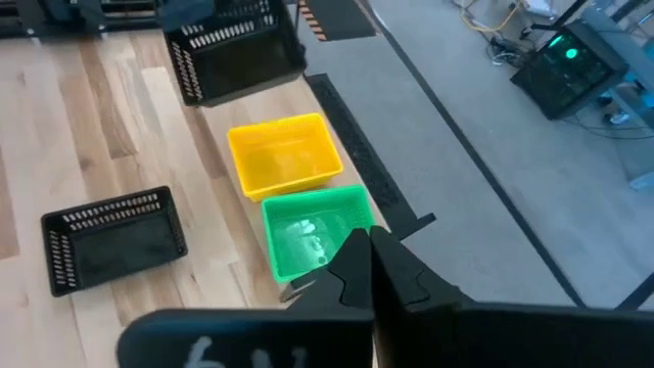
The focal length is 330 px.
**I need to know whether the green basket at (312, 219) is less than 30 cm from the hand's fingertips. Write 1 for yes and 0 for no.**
0

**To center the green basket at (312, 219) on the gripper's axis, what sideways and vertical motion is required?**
left by 4.2 cm and down by 17.7 cm

